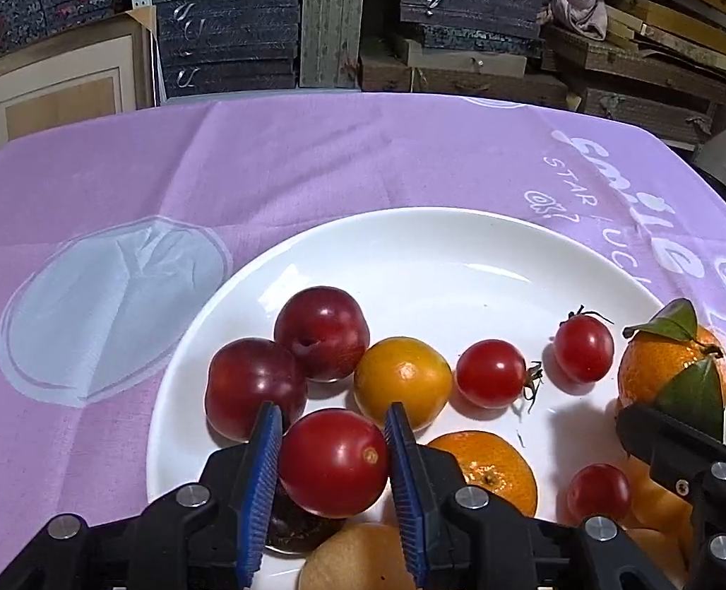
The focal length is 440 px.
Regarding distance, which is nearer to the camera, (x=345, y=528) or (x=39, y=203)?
(x=345, y=528)

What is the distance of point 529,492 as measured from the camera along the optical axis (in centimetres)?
12.6

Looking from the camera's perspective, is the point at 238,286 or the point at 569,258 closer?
the point at 238,286

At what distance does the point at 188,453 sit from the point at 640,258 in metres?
0.328

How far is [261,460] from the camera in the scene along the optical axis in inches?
3.45

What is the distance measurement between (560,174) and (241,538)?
1.327 ft

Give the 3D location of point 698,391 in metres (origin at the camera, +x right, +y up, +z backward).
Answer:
(0.103, -0.028, -0.101)

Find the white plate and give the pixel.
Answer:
[402, 254]

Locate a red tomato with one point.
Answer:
(333, 463)

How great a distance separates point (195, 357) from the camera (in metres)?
0.166

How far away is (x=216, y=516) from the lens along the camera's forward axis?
6.9 centimetres

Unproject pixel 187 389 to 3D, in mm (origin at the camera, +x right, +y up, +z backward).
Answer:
(-68, -37, -157)

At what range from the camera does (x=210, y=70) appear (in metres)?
1.037

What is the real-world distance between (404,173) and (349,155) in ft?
0.176

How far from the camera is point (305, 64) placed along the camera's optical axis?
1.075m

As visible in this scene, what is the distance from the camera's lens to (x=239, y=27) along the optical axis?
3.161 ft

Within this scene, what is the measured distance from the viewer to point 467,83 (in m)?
1.083

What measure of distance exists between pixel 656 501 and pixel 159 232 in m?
0.325

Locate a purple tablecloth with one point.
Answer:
[85,191]
